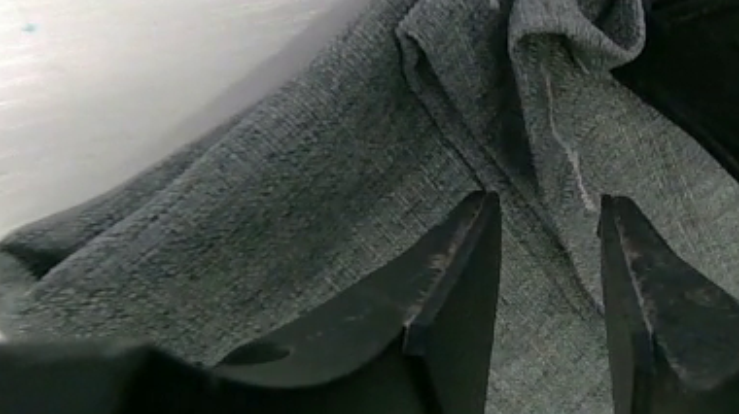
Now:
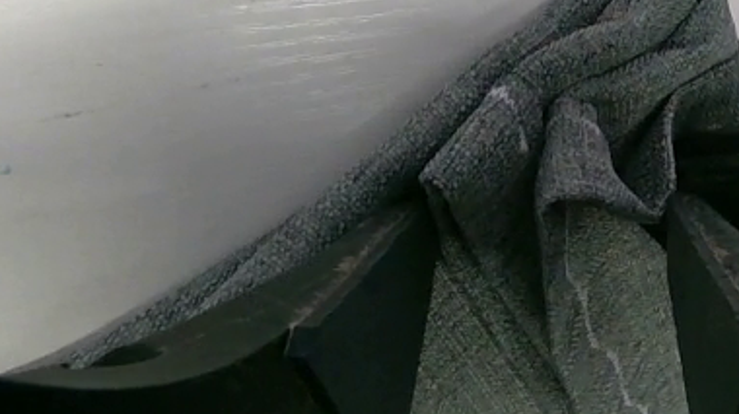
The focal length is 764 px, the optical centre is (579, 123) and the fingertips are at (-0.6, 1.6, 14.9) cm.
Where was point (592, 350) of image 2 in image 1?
[587, 211]
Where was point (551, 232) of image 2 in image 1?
[524, 70]
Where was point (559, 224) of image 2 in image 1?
[531, 66]
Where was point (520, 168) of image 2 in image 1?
[493, 24]
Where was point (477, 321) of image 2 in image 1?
[476, 185]
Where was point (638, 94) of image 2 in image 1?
out of view
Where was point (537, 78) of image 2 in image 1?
out of view
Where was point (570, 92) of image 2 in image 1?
out of view
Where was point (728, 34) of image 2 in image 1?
out of view
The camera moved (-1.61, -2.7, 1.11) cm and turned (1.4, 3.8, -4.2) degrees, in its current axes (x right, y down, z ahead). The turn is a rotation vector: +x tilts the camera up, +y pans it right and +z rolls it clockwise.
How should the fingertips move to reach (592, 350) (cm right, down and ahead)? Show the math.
Same point in image 1: (587, 211)
Lens distortion: small
With the camera's turn undone = (587, 211) rotated by (-1.4, -3.8, 4.2) degrees = (529, 229)
Parallax in y = 229 - 350 = -121 px
Pixels from centre = 229 - 123 = 106 px
Depth = (focal length × move down - pixels from centre × move ahead) / parallax = (764 × (-2.7) - 106 × 1.11) / (-121) = (-2062.8 - 117.66) / (-121) = -2180.46 / (-121) = 18.0 cm
Right of the camera = (x - centre x) × depth / focal length = (592 - 579) × 18.0 / 764 = 0.3 cm
Down from the camera = (y - centre y) × depth / focal length = (350 - 123) × 18.0 / 764 = 5.3 cm
From the fingertips = (right, down, depth) - fingertips = (0.3, 5.3, 18.0) - (-0.6, 1.6, 14.9) = (0.9, 3.7, 3.1) cm
Would the fingertips close on that exact spot? no
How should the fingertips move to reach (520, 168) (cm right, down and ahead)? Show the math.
Same point in image 1: (493, 24)
Lens distortion: small
With the camera's turn undone = (493, 24) rotated by (-1.4, -3.8, 4.2) degrees = (448, 34)
Parallax in y = 34 - 168 = -134 px
Pixels from centre = 34 - 123 = -89 px
Depth = (focal length × move down - pixels from centre × move ahead) / parallax = (764 × (-2.7) - (-89) × 1.11) / (-134) = (-2062.8 - (-98.79)) / (-134) = -1964.01 / (-134) = 14.7 cm
Right of the camera = (x - centre x) × depth / focal length = (520 - 579) × 14.7 / 764 = -1.1 cm
Down from the camera = (y - centre y) × depth / focal length = (168 - 123) × 14.7 / 764 = 0.9 cm
From the fingertips = (right, down, depth) - fingertips = (-1.1, 0.9, 14.7) - (-0.6, 1.6, 14.9) = (-0.5, -0.7, -0.2) cm
Would the fingertips close on that exact spot? yes
